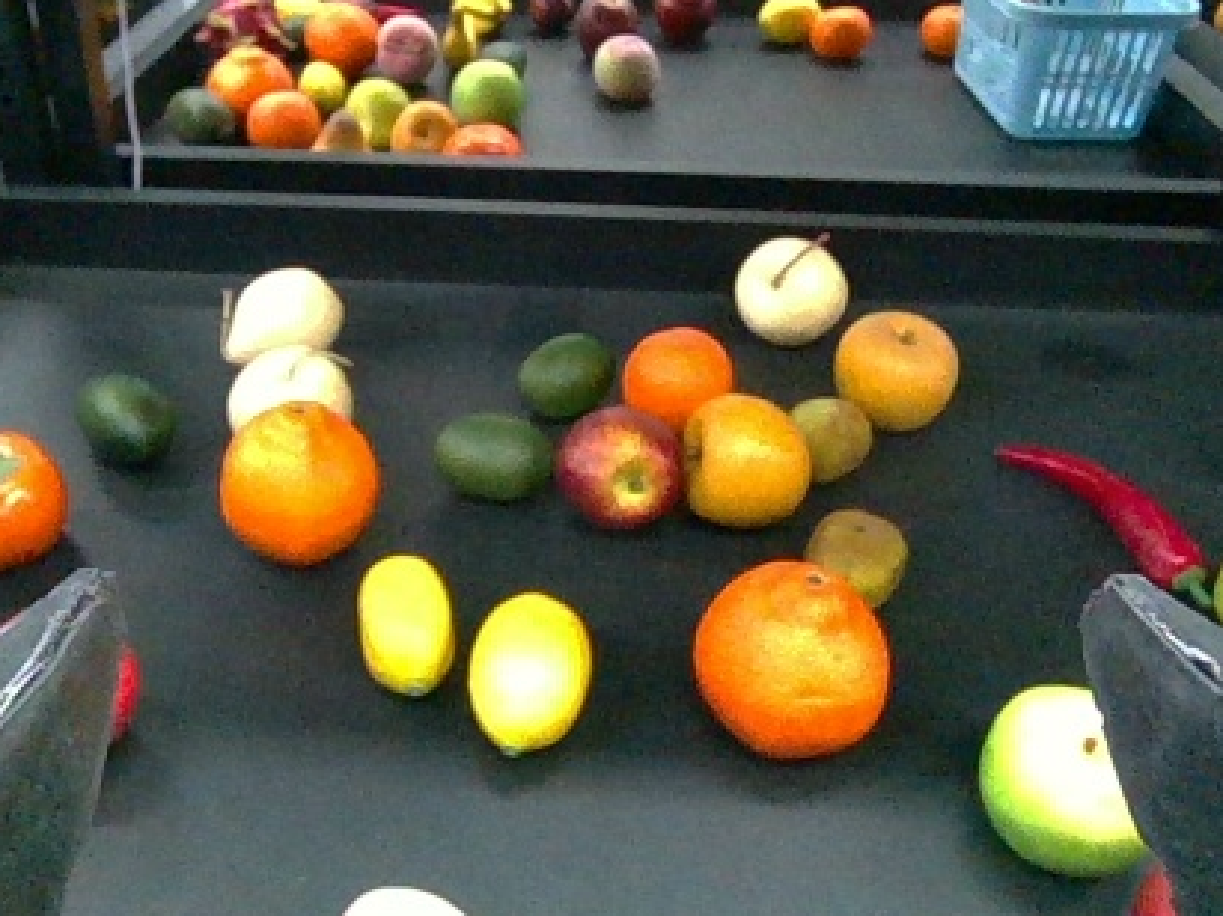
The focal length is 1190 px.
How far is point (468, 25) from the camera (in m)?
1.785
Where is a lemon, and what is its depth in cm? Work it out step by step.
Position in the image: (534, 658)
Edge pixels: (529, 593), (529, 750)
Size in the image = 750 - 593 = 157 px
Real size: about 8.4 cm
Distance = focal length * real size / size in the image = 1190 * 8.4 / 157 = 63.7 cm
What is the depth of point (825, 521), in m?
0.725
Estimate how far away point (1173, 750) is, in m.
0.089
